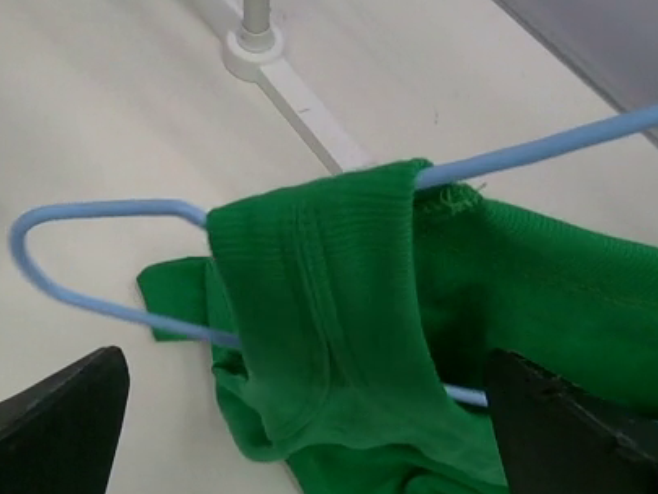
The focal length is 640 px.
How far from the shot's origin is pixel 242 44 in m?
0.606

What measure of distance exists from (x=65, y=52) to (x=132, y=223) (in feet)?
0.657

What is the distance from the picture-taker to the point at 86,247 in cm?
51.1

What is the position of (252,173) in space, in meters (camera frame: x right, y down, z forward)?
(-0.068, -0.065, 0.571)

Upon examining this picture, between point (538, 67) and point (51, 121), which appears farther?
point (538, 67)

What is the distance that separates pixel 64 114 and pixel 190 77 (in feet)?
0.399

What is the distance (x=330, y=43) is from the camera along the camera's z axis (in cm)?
66.2

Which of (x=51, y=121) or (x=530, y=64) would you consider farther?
(x=530, y=64)

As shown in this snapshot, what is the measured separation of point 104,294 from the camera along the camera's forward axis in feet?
1.618

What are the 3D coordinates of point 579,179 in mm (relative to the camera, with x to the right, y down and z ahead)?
(245, -65, 627)

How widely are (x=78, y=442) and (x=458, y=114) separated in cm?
57.9

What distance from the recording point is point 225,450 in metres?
0.450

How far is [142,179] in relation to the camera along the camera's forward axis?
550 millimetres

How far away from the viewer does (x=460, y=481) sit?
1.422 feet

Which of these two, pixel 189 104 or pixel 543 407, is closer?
pixel 543 407

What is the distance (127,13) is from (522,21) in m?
0.435

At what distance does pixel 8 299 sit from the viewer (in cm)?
48.0
